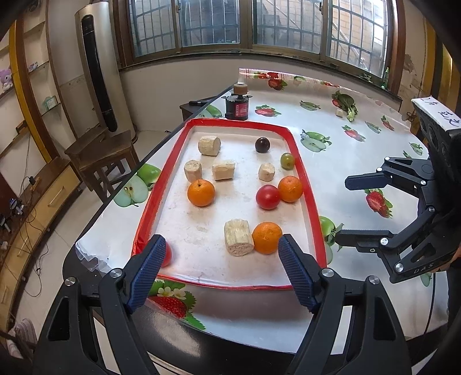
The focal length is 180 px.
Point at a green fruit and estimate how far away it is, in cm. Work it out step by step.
Position in the image: (287, 161)
Endpoints: (287, 152), (287, 170)
Size in pixels = 170 - 152 = 18 px
Real size ≈ 3.0 cm
Distance from the camera = focal length * real size / size in pixels = 180 * 3.0 / 18 = 30.0 cm
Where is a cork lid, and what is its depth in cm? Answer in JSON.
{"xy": [240, 89], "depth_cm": 36.9}
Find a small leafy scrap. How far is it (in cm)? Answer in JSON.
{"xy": [345, 108], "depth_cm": 50.8}
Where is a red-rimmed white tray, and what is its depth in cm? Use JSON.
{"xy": [305, 185], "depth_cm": 23.5}
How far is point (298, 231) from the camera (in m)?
0.21
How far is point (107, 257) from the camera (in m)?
0.18
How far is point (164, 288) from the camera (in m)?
0.16
